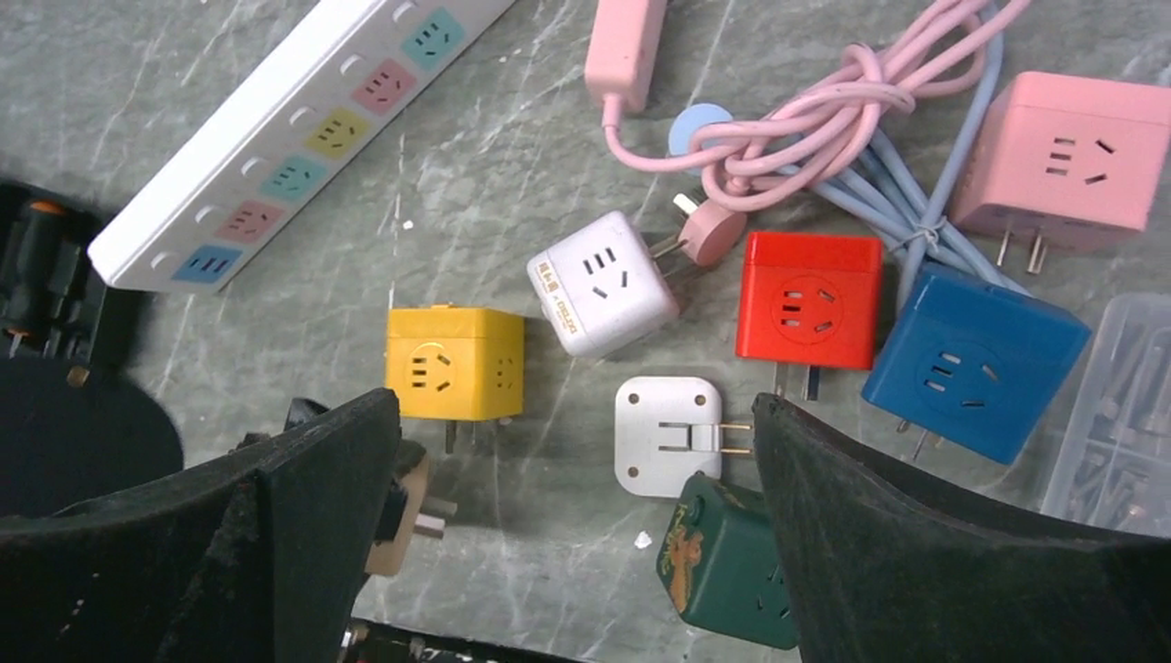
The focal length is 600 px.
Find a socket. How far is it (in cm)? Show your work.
Location: (368, 49)
Edge pixels: (248, 77), (338, 170)
Size in pixels = sqrt((338 - 248)^2 + (170 - 77)^2) = 129 px
Actual size: about 7.7 cm
Distance = focal length * actual size / size in pixels = 600 * 7.7 / 129 = 35.8 cm
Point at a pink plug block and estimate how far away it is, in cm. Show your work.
Location: (1059, 183)
Edge pixels: (1049, 244), (1077, 78)
Size in pixels = sqrt((1077 - 1049)^2 + (244 - 78)^2) = 168 px
Actual size: about 7.0 cm
Distance = focal length * actual size / size in pixels = 600 * 7.0 / 168 = 25.0 cm
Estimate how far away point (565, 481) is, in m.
0.35
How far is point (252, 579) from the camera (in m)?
0.09
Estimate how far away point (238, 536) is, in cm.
8.3
